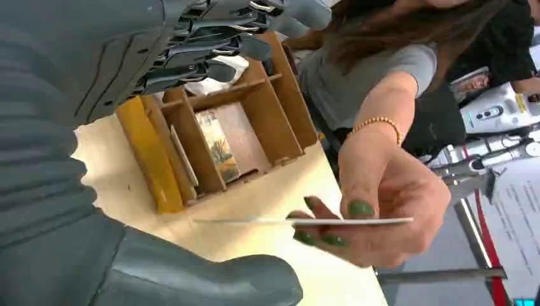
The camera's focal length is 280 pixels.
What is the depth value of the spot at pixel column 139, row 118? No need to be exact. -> around 29 centimetres
